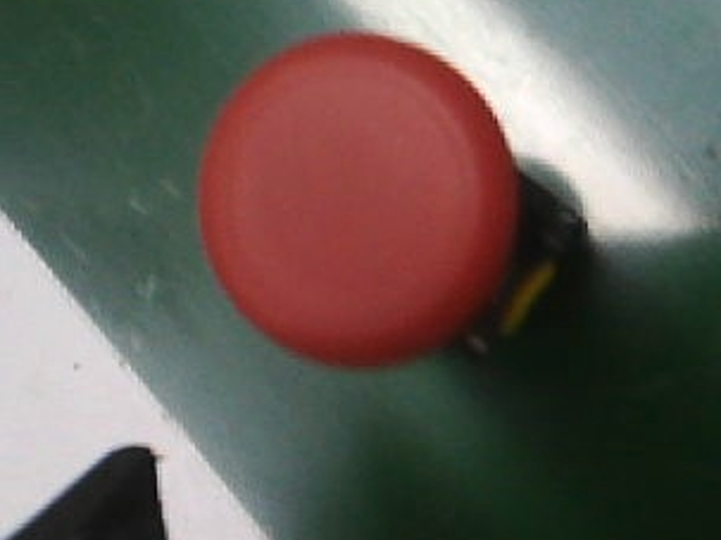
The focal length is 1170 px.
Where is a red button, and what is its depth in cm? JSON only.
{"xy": [358, 167], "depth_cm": 10.9}
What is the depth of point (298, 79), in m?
0.111
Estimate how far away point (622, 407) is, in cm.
20.0
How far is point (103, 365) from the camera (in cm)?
28.8
